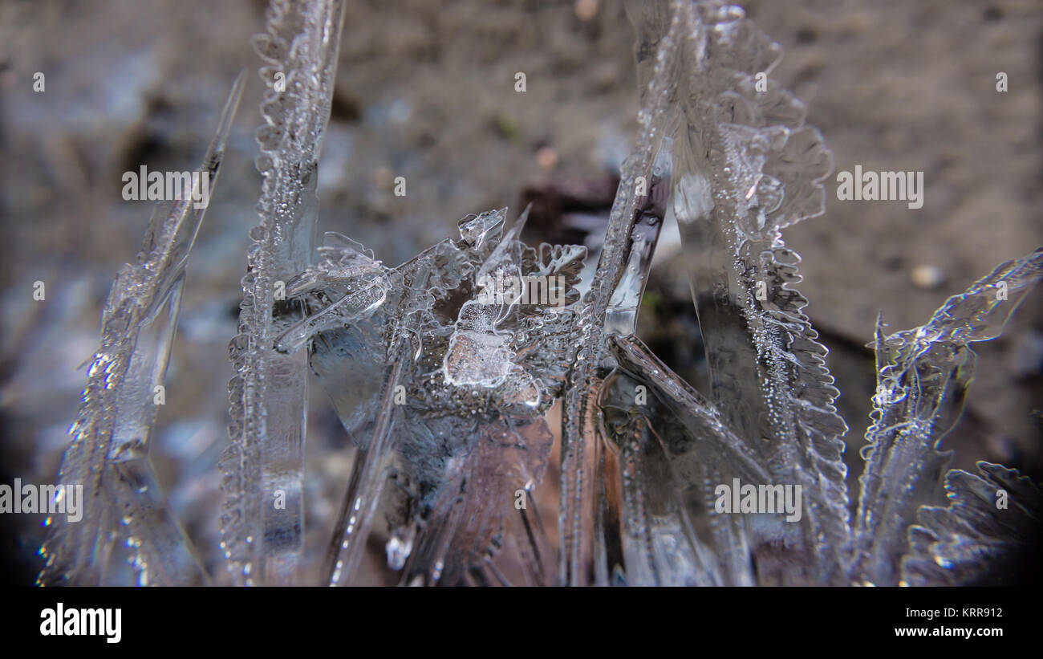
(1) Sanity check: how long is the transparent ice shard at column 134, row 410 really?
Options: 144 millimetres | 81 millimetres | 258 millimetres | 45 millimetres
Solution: 45 millimetres
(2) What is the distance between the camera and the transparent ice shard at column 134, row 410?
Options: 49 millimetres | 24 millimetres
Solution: 49 millimetres
